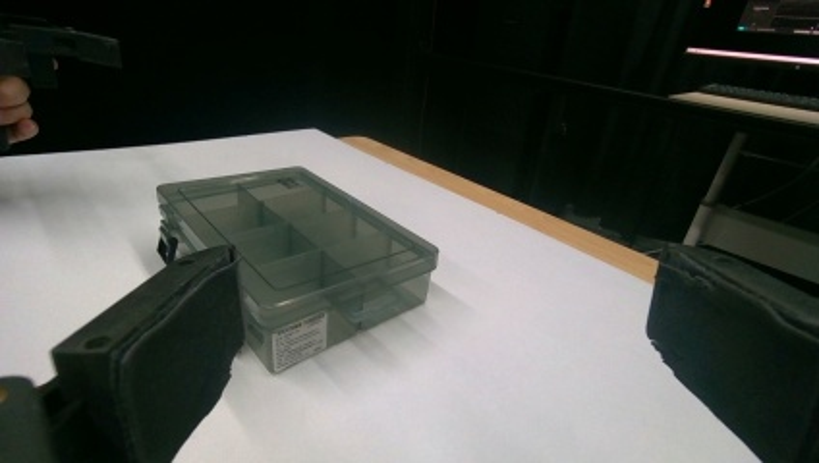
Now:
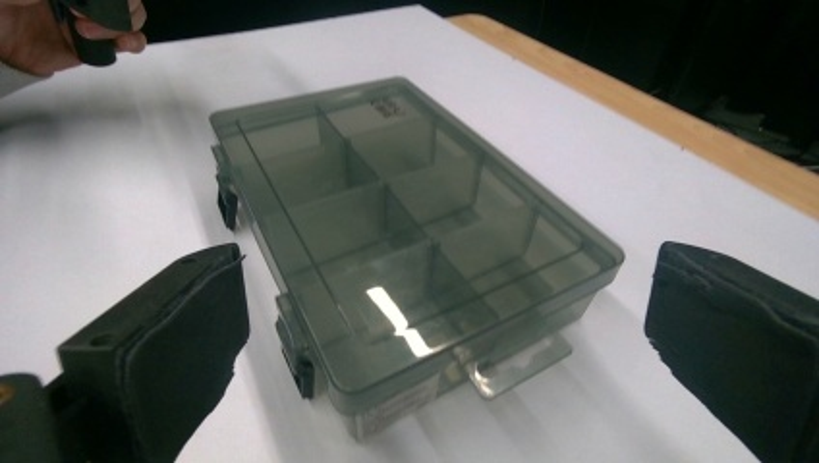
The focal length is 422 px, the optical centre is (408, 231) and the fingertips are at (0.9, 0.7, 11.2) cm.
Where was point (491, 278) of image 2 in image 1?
[358, 266]
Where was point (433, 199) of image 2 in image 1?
[324, 237]
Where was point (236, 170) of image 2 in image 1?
[185, 217]
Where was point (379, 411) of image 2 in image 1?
[288, 342]
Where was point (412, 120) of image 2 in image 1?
[308, 190]
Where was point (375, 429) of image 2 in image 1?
[285, 363]
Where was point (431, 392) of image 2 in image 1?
[323, 337]
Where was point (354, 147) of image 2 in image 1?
[266, 205]
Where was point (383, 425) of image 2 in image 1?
[291, 361]
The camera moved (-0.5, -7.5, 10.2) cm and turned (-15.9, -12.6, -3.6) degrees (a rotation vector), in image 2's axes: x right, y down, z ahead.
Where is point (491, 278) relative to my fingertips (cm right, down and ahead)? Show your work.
In image 1: (358, 266)
Lens distortion: small
Without the rotation = (358, 266) rotated by (15.9, 12.6, 3.6) degrees = (453, 147)
Shift in y = 147 - 278 = -131 px
Pixels from centre = 147 - 231 = -84 px
Depth = (focal length * move down - pixels from centre * move ahead) / shift = (422 * (-7.5) - (-84) * 10.2) / (-131) = (-3165 - (-856.8)) / (-131) = -2308.2 / (-131) = 17.6 cm
Right of the camera = (x - centre x) * depth / focal length = (491 - 408) * 17.6 / 422 = 3.5 cm
Down from the camera = (y - centre y) * depth / focal length = (278 - 231) * 17.6 / 422 = 2.0 cm
From the fingertips = (right, down, depth) - fingertips = (3.5, 2.0, 17.6) - (0.9, 0.7, 11.2) = (2.6, 1.3, 6.4) cm
Would closing now pinch that exact spot? no
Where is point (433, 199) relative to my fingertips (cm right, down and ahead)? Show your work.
In image 1: (324, 237)
Lens distortion: small
Without the rotation = (324, 237) rotated by (15.9, 12.6, 3.6) degrees = (421, 115)
Shift in y = 115 - 199 = -84 px
Pixels from centre = 115 - 231 = -116 px
Depth = (focal length * move down - pixels from centre * move ahead) / shift = (422 * (-7.5) - (-116) * 10.2) / (-84) = (-3165 - (-1183.2)) / (-84) = -1981.8 / (-84) = 23.6 cm
Right of the camera = (x - centre x) * depth / focal length = (433 - 408) * 23.6 / 422 = 1.4 cm
Down from the camera = (y - centre y) * depth / focal length = (199 - 231) * 23.6 / 422 = -1.8 cm
From the fingertips = (right, down, depth) - fingertips = (1.4, -1.8, 23.6) - (0.9, 0.7, 11.2) = (0.5, -2.5, 12.4) cm
Would closing now pinch that exact spot? no
